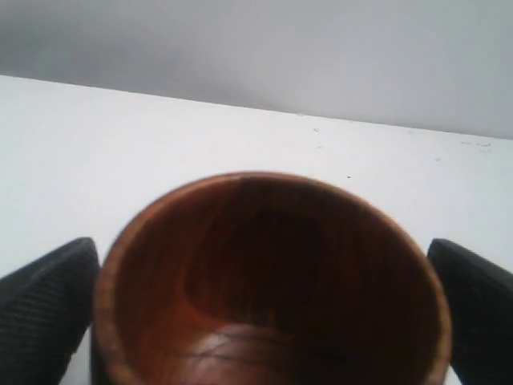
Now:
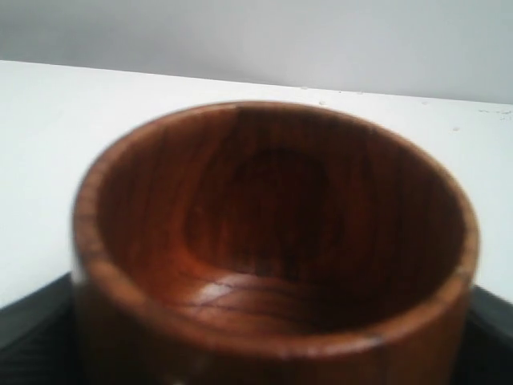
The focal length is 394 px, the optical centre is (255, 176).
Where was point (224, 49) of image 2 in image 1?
[228, 75]
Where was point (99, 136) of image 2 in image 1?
[112, 156]
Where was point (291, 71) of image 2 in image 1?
[289, 98]
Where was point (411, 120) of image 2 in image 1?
[398, 150]
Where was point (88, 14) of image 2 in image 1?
[102, 38]
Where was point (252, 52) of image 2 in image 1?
[254, 79]
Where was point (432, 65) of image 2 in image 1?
[419, 98]
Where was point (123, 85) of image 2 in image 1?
[133, 107]
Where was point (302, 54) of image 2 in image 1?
[300, 83]
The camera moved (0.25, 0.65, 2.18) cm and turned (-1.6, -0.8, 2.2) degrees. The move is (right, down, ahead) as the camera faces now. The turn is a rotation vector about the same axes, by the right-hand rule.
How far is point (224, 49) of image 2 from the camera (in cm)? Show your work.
Match in image 1: (228, 75)
Lens distortion: small
Without the rotation = (228, 75) rotated by (1.6, 0.8, -2.2) degrees = (229, 64)
Shift in y = 64 − 49 = 15 px
Pixels from centre = 64 − 176 = -112 px
Depth = (focal length × move down − pixels from centre × move ahead) / shift = (394 × 0.65 − (-112) × 2.18) / 15 = (256.1 − (-244.16)) / 15 = 500.26 / 15 = 33.4 cm
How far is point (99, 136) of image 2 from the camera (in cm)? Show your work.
Match in image 1: (112, 156)
Lens distortion: small
Without the rotation = (112, 156) rotated by (1.6, 0.8, -2.2) degrees = (117, 150)
Shift in x = 117 − 99 = 18 px
Pixels from centre = 117 − 255 = -138 px
Depth = (focal length × move right − pixels from centre × move ahead) / shift = (394 × 0.25 − (-138) × 2.18) / 18 = (98.5 − (-300.84)) / 18 = 399.34 / 18 = 22.2 cm
